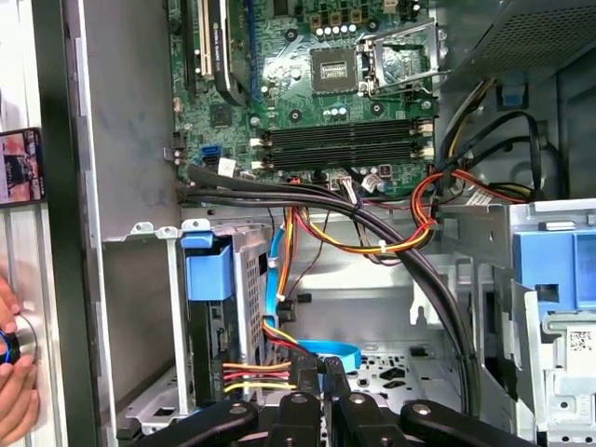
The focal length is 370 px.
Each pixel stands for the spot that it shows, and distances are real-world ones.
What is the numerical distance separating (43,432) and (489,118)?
1.882 ft

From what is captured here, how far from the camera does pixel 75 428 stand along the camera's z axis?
212mm

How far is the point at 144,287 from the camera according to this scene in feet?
0.983

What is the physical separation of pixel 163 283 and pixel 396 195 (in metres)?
0.225

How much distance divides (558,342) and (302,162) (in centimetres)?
23.2

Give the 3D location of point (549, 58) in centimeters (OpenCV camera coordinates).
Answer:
(18.6, -12.5, 26.8)

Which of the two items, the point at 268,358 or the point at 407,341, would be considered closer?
the point at 268,358

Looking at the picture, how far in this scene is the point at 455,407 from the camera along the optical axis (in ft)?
0.833

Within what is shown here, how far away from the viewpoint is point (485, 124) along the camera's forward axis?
328 mm

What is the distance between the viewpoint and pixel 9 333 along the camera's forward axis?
0.391 meters

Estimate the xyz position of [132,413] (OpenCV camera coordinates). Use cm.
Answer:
(-10.4, 11.7, 22.9)

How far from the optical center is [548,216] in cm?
18.1

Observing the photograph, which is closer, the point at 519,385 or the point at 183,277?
the point at 519,385

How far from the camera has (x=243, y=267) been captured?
231 mm

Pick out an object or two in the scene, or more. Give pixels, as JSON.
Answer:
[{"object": "blue data cable", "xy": [320, 349]}]

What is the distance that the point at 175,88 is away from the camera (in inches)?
14.10

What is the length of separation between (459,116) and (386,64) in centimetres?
7.9

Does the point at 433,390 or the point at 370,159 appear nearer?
the point at 433,390
